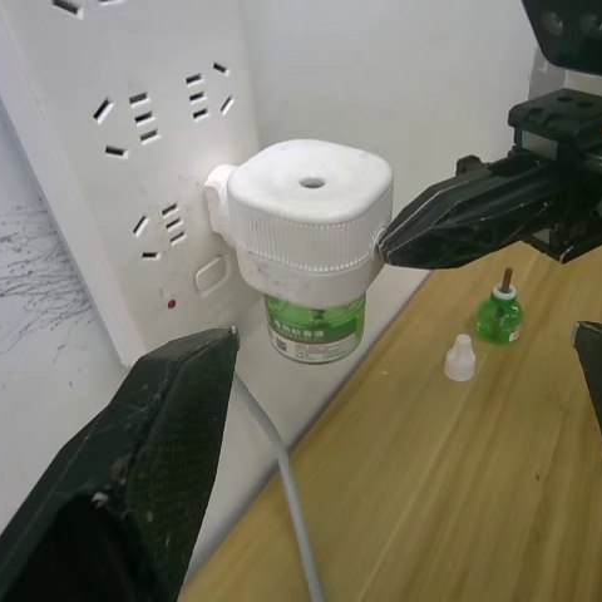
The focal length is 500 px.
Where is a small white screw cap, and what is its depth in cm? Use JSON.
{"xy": [460, 359], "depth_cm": 43.9}
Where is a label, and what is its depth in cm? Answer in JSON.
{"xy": [316, 326], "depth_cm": 20.6}
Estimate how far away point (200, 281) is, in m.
0.225
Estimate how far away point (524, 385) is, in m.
0.438
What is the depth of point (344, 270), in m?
0.179
